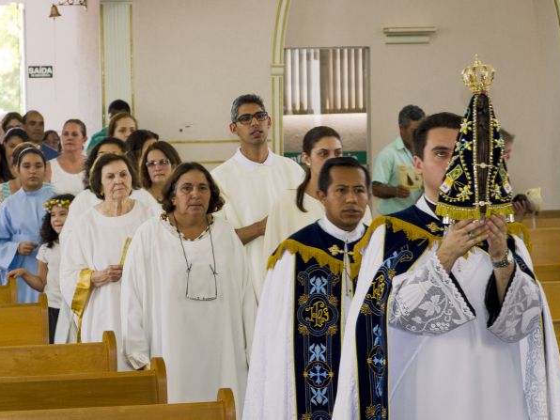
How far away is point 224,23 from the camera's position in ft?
40.6

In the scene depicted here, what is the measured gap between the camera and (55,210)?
7.88m

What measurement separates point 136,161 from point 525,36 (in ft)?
22.9

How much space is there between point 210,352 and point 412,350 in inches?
102

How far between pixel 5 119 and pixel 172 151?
17.6ft

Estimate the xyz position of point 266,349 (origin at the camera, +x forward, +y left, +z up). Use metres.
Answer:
(5.17, 0.06, -0.65)

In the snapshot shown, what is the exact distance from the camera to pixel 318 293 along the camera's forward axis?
5112 mm

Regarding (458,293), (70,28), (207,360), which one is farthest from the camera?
(70,28)

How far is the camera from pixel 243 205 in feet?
22.8

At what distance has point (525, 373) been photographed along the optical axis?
353 cm

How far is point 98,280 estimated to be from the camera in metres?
6.53

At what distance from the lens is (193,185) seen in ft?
19.6

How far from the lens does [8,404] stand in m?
4.54

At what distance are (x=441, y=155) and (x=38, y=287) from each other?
5.12 metres

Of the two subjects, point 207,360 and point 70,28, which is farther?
point 70,28

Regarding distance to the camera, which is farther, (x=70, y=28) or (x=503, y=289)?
(x=70, y=28)

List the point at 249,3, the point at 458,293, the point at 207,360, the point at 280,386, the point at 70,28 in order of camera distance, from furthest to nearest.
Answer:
the point at 70,28
the point at 249,3
the point at 207,360
the point at 280,386
the point at 458,293

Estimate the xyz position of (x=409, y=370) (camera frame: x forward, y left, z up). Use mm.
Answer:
(3593, -418, -520)

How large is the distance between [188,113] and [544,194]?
15.0 feet

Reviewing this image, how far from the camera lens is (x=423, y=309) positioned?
3.36 metres

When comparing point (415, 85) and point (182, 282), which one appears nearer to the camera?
point (182, 282)

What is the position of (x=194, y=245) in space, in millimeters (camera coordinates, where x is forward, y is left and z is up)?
(6043, 467, -194)

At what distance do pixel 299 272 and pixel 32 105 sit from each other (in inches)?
542
